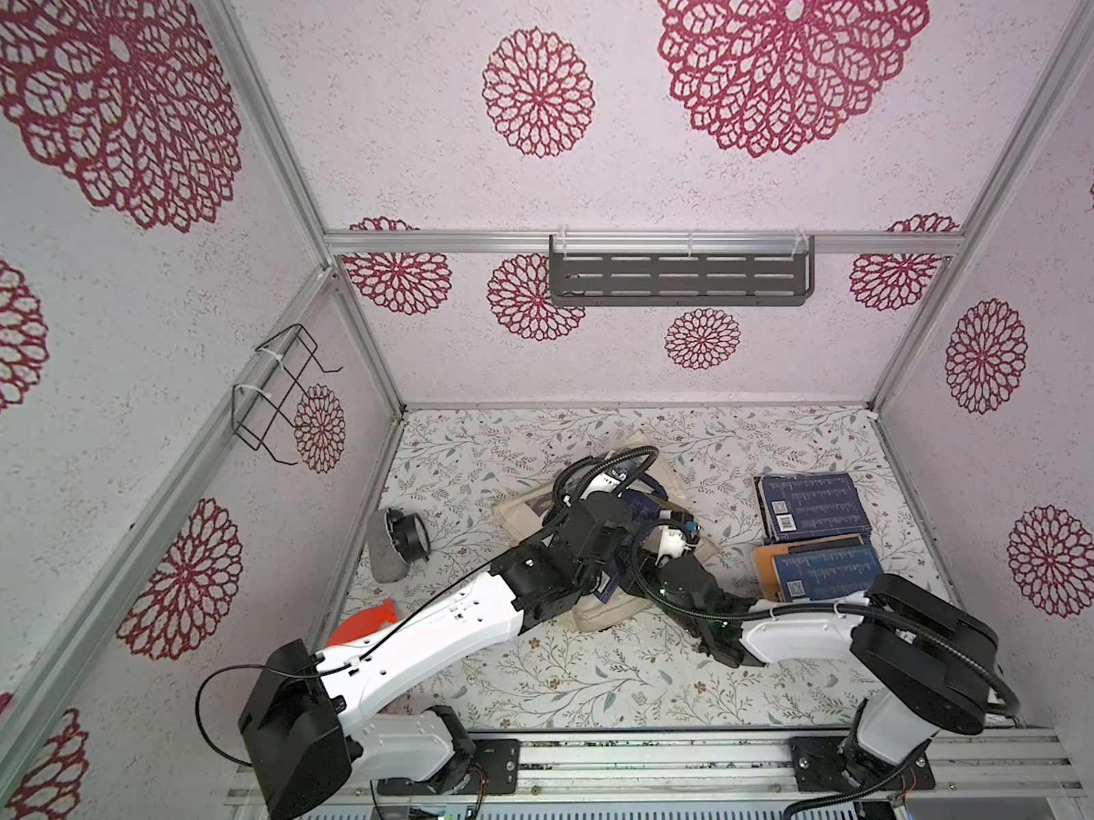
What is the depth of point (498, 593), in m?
0.521
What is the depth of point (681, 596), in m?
0.654
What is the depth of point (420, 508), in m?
1.053
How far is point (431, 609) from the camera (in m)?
0.490
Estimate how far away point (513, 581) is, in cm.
53.6
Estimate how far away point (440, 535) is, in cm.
101.4
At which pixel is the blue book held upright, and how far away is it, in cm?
(790, 507), 99.2 cm
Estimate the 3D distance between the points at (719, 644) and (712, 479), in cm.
48.5
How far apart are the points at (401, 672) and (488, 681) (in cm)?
44.9
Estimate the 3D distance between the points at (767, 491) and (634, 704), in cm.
46.9
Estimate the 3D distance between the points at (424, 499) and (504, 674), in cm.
41.3
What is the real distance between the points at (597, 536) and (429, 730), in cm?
32.4
